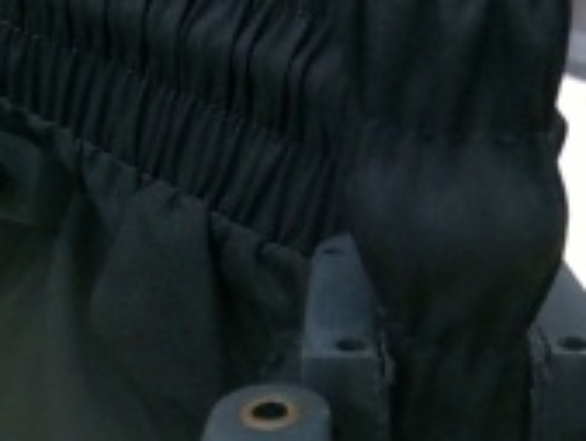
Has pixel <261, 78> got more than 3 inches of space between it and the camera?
Yes
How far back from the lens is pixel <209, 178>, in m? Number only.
0.15
